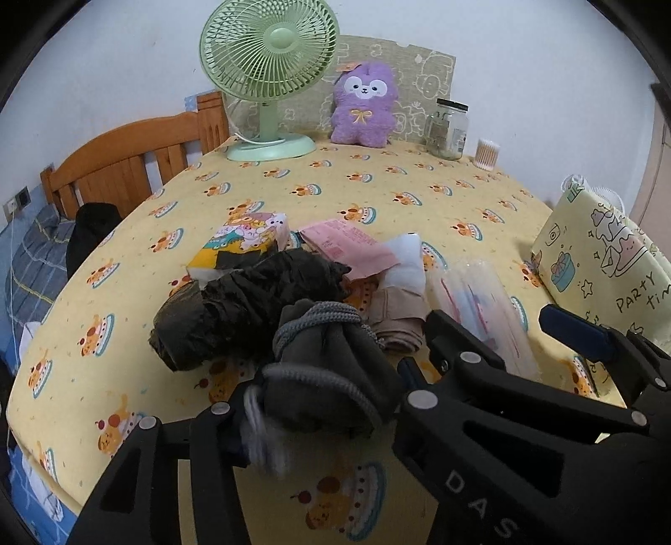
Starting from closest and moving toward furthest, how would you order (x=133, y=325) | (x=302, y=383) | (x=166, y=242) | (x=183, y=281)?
(x=302, y=383) < (x=133, y=325) < (x=183, y=281) < (x=166, y=242)

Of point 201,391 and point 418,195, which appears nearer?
point 201,391

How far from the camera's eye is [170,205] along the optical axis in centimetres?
25.9

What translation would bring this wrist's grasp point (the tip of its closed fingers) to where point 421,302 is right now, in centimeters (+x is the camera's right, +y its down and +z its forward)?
(4.8, -2.9, 1.3)

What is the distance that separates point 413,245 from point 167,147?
73.0 centimetres

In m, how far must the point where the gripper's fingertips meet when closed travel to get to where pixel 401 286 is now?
0.060

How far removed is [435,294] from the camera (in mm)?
173

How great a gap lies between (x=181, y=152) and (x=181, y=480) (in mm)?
751

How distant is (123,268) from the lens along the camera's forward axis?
6.91 inches

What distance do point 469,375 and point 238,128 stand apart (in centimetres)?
72.1

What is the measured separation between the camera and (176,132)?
0.489 metres

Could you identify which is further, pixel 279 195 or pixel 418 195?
pixel 418 195

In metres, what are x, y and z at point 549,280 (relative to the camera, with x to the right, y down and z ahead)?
(0.194, -0.012, 0.180)

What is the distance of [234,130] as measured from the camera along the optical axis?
541 millimetres

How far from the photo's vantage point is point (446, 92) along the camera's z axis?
0.462m

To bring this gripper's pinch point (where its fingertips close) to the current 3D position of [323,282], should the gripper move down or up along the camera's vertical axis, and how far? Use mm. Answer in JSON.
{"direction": "up", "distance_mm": 40}

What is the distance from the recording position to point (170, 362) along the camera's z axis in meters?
0.093

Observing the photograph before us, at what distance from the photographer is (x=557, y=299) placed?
0.167m

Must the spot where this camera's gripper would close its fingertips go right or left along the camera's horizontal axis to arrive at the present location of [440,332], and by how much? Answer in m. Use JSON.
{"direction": "right", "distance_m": 0.043}

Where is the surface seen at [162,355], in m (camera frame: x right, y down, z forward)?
(-0.077, 0.027, 0.092)

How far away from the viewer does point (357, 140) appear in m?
0.483

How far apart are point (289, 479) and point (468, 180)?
1.599 ft

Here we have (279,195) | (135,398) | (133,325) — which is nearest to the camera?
(135,398)

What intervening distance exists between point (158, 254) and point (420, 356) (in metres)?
0.226

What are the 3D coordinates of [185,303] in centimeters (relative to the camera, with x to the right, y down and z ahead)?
(-6.8, 0.4, 10.1)

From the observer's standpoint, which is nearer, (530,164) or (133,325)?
(133,325)

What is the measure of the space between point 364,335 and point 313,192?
23.3cm
